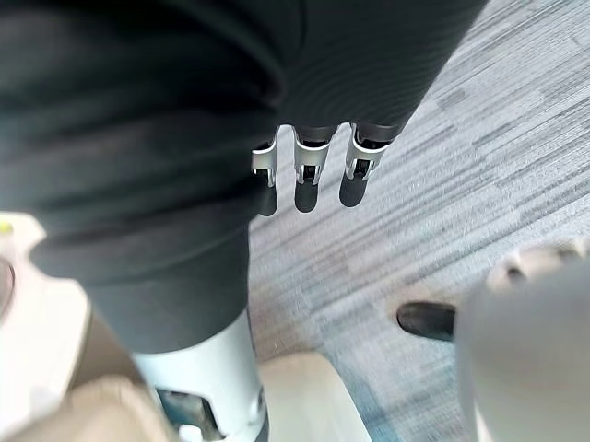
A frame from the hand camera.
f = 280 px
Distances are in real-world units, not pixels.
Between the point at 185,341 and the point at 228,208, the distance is 1.3 inches.
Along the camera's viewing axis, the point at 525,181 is 20.6 inches out.
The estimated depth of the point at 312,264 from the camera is 24.5 inches.
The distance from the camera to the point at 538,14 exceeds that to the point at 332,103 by 20.1 inches.
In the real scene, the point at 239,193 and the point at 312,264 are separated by 22.3 inches, point to point.
